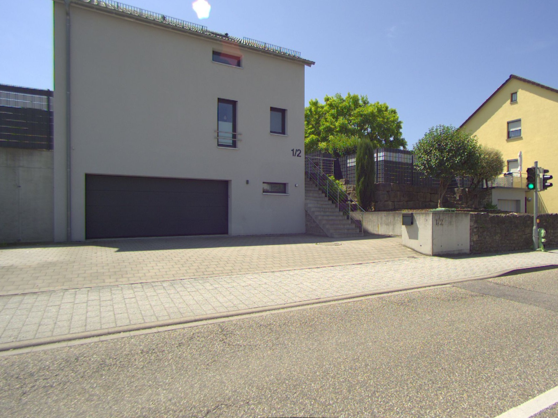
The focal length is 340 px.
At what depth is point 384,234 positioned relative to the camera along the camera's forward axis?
43.5 ft

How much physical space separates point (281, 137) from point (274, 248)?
676cm

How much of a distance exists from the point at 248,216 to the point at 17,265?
8.36 metres

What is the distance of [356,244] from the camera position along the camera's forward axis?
35.1ft

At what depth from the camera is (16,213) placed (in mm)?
10869

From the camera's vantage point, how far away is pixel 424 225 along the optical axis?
10.4m

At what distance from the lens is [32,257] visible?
24.4 feet

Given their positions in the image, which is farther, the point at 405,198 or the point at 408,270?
the point at 405,198

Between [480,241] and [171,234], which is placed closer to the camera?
[480,241]

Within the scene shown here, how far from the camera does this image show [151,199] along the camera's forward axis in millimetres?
12938

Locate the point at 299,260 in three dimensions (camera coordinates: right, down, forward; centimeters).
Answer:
(53, 123, 860)

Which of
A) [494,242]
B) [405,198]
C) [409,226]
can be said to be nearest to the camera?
[409,226]

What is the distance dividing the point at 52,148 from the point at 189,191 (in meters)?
4.46

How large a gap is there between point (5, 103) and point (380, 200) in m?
14.3

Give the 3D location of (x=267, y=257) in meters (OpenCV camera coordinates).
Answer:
(-0.28, 1.16, 8.48)

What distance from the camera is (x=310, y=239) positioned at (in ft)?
38.5

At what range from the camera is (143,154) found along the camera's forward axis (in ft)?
40.5

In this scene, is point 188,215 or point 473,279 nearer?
point 473,279

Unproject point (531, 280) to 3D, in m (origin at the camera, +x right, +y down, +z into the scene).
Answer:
(5.66, 1.54, 7.37)

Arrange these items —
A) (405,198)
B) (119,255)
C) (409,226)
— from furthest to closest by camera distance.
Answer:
(405,198) → (409,226) → (119,255)

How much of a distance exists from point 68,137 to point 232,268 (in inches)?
302

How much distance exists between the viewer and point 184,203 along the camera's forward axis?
13.5 meters

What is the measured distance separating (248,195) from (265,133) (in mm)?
2666
